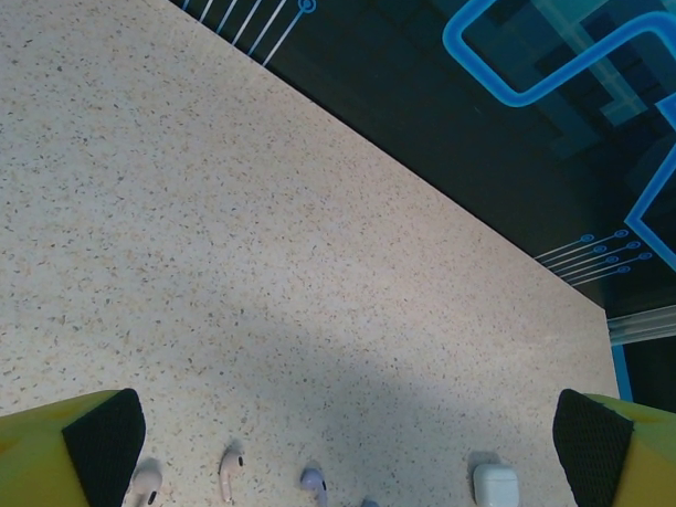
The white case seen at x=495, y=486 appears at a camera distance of 16.8 in.
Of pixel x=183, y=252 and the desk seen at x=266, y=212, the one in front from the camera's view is pixel x=183, y=252.
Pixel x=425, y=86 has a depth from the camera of 18.2 in.
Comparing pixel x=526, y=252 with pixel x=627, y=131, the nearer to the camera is pixel x=627, y=131.
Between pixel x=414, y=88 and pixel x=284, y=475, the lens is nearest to pixel x=284, y=475.
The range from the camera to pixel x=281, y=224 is 16.0 in.
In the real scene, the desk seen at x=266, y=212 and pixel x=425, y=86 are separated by 8.8 in, point to point.
